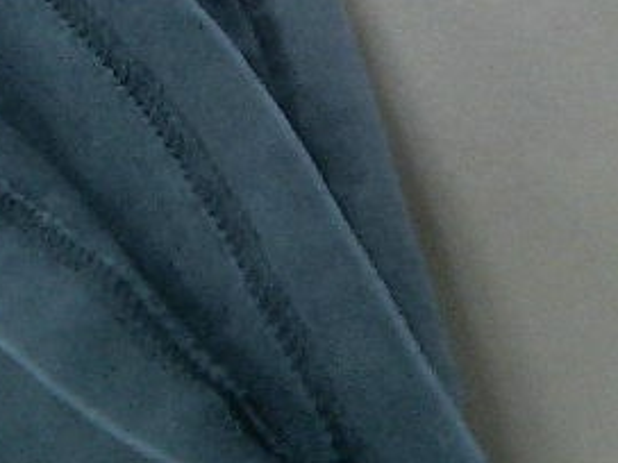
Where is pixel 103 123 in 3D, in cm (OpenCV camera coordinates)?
(-3.8, -2.0, 19.6)

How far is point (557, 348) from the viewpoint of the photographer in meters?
0.206

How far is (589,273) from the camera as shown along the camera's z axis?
20.4cm

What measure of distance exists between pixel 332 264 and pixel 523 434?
2.13 inches

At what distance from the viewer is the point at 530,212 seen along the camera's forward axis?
20.4 cm

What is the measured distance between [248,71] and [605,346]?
8.6cm

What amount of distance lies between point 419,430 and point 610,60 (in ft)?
0.258

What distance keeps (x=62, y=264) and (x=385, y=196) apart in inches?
2.43

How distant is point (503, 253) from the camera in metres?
0.205

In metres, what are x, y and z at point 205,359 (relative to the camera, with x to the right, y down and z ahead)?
(-0.019, 0.023, 0.194)

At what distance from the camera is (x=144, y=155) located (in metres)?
0.195

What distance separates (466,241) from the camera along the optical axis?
20.6 centimetres

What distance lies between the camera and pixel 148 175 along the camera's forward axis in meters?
0.195

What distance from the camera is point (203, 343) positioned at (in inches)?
7.65

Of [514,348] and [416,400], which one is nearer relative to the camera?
[416,400]

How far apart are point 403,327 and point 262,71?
0.057 m

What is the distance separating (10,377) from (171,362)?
34 mm

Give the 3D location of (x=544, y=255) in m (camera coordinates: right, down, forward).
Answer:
(0.046, 0.005, 0.204)

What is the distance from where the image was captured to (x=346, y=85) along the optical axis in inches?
7.92
